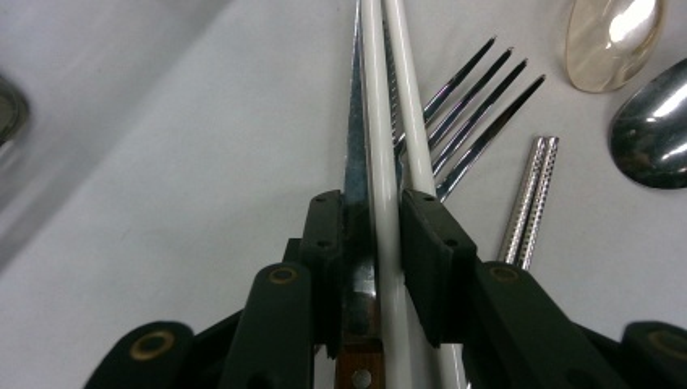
### In this image, which is closer: the point at x=274, y=256 or the white plastic chopstick at x=376, y=162? Use a full sentence.
Between the point at x=274, y=256 and the white plastic chopstick at x=376, y=162, the one closer to the camera is the white plastic chopstick at x=376, y=162.

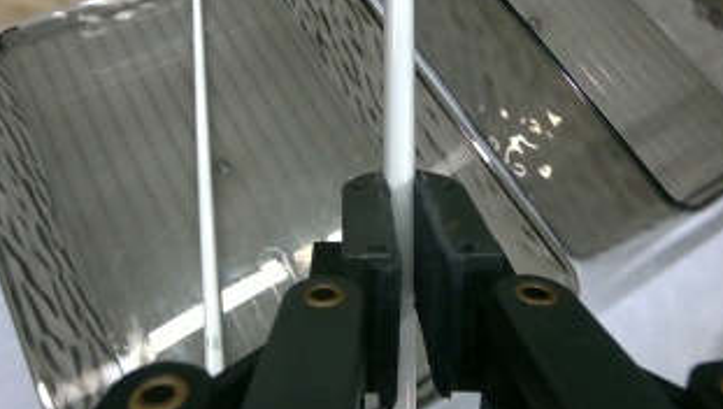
### In this image, which is closer: the white chopstick at x=398, y=52 or the point at x=654, y=335? Use a full sentence.
Between the white chopstick at x=398, y=52 and the point at x=654, y=335, the one closer to the camera is the white chopstick at x=398, y=52.

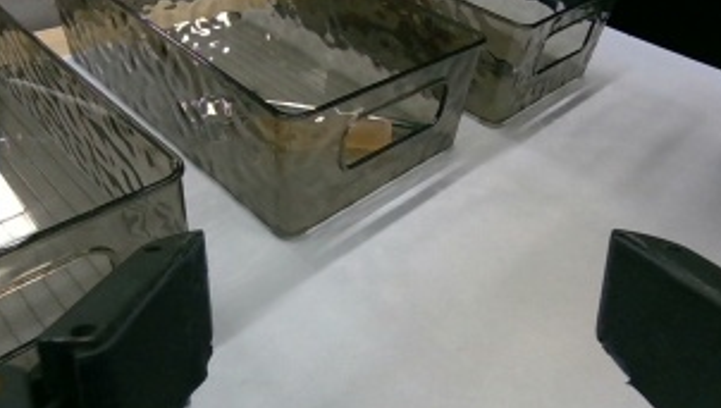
### In this image, which is closer: the point at x=595, y=79 or the point at x=17, y=141? Use a full sentence.
Between the point at x=595, y=79 and the point at x=17, y=141, the one closer to the camera is the point at x=17, y=141.

